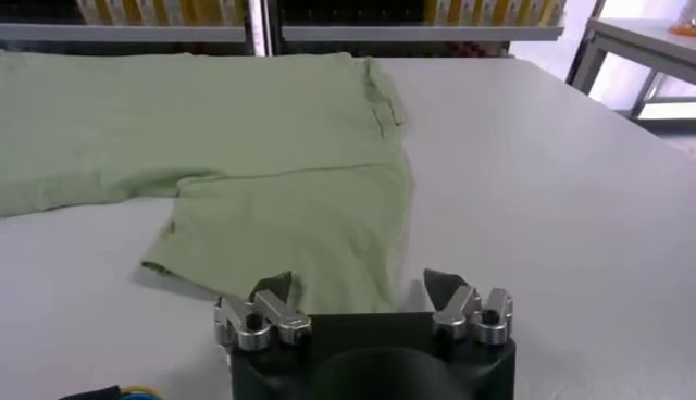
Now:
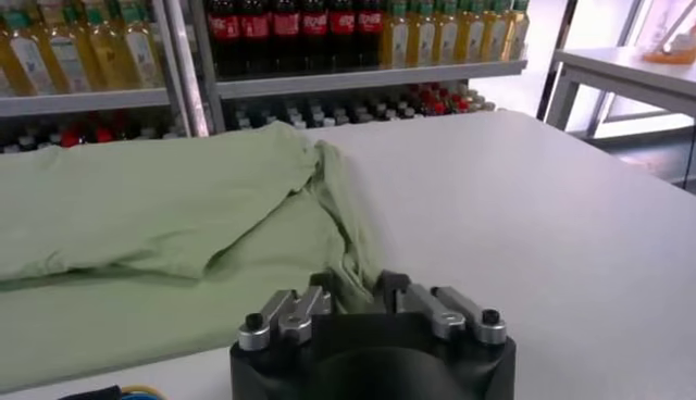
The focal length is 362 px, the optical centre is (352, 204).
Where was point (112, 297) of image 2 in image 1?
[242, 124]
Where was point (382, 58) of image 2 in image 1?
[426, 15]
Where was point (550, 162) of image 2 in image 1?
[531, 92]
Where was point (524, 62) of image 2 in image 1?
[561, 29]
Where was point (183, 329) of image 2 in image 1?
[282, 138]
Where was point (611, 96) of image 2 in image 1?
[661, 75]
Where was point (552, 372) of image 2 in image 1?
[476, 173]
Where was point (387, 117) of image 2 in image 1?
hidden
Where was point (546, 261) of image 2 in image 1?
[497, 136]
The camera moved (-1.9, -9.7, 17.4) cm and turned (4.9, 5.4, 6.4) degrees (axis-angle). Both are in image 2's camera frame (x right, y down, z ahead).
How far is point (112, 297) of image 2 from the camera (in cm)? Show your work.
Same point in image 1: (242, 124)
Lens distortion: small
Corrected for the turn = (242, 124) rotated by (-4.9, -5.4, -6.4) degrees = (199, 169)
Disparity in y = 169 - 297 = -128 px
Pixels from centre = 169 - 204 = -35 px
Depth = (focal length * move down - pixels from centre * move ahead) / disparity = (362 * (-9.7) - (-35) * 17.4) / (-128) = (-3511.4 - (-609)) / (-128) = -2902.4 / (-128) = 22.7 cm
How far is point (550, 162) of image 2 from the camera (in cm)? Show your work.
Same point in image 1: (531, 92)
Lens distortion: small
Corrected for the turn = (531, 92) rotated by (-4.9, -5.4, -6.4) degrees = (476, 113)
Disparity in x = 476 - 550 = -74 px
Pixels from centre = 476 - 352 = 124 px
Depth = (focal length * move right - pixels from centre * move ahead) / disparity = (362 * (-1.9) - 124 * 17.4) / (-74) = (-687.8 - 2157.6) / (-74) = -2845.4 / (-74) = 38.5 cm
